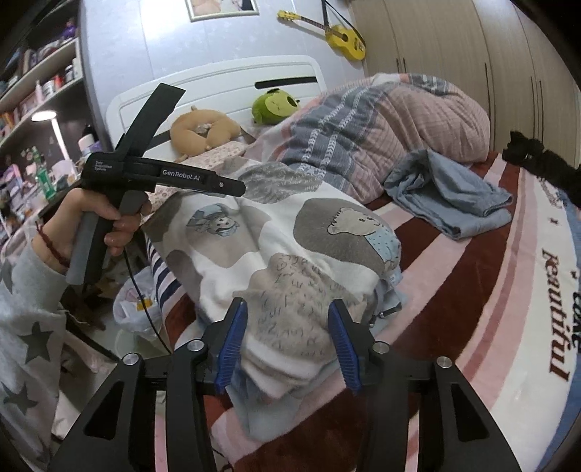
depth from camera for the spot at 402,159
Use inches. 17
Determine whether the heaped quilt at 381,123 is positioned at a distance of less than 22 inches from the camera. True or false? True
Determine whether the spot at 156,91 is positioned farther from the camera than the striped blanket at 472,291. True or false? False
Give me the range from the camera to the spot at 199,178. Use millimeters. 176
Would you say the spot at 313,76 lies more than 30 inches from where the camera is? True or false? True
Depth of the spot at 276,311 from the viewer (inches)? 5
